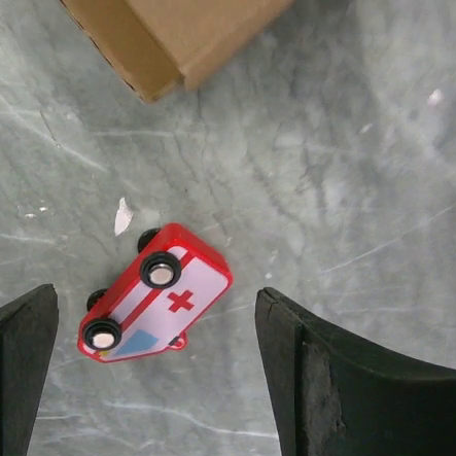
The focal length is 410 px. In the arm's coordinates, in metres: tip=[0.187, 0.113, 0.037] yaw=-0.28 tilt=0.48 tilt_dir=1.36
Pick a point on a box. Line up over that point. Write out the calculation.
Box: at (198, 38)
Going straight down, the gripper lands at: (165, 279)
Offset right in the picture ≈ 0.010 m
Offset up in the picture ≈ 0.082 m
Picture right, in the arm's axes = (cos(yaw), sin(yaw)) = (cos(-0.28), sin(-0.28)) = (0.961, -0.276)
Picture up, in the arm's axes = (-sin(yaw), cos(yaw)) = (0.276, 0.961)
Move = offset right × picture right + offset up × picture up = 0.010 × (0.961, -0.276) + 0.082 × (0.276, 0.961) = (0.032, 0.076) m
New position = tip + move = (0.187, 0.113) + (0.032, 0.076) = (0.219, 0.189) m
Length of the move = √(0.032² + 0.076²) = 0.082 m
Lined up to begin with (within 0.02 m)? 0.082 ≥ 0.02, so no
